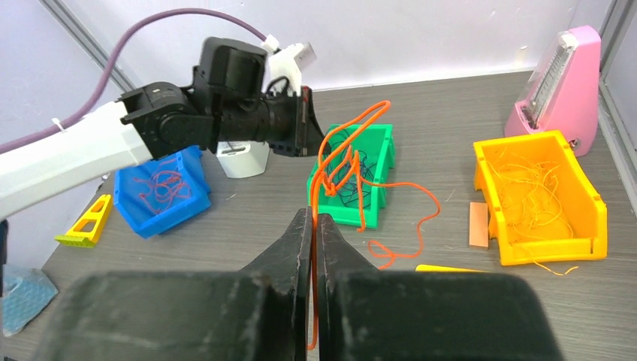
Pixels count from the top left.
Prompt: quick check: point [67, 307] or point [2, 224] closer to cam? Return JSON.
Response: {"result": "point [67, 307]"}

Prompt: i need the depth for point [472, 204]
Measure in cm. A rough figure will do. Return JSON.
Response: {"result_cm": 51}

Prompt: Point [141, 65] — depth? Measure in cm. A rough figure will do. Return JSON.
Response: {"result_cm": 92}

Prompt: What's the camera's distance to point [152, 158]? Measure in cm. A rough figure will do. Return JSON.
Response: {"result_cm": 35}

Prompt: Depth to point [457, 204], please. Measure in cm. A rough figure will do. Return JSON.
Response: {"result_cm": 53}

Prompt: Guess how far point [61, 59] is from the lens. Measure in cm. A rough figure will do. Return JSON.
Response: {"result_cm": 83}

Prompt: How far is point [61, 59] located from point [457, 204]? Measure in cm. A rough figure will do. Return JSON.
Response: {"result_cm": 100}

